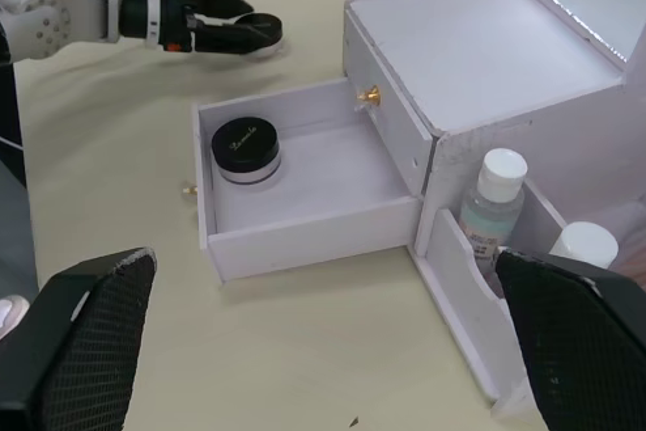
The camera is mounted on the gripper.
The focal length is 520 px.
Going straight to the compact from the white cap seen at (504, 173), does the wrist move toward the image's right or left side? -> left
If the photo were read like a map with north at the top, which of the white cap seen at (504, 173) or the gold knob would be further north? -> the gold knob
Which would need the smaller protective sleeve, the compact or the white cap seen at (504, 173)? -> the white cap
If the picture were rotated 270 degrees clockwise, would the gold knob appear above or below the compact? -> above
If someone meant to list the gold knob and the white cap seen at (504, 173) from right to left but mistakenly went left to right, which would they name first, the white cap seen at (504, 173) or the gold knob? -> the gold knob
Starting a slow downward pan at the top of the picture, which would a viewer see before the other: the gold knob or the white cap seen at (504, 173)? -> the gold knob
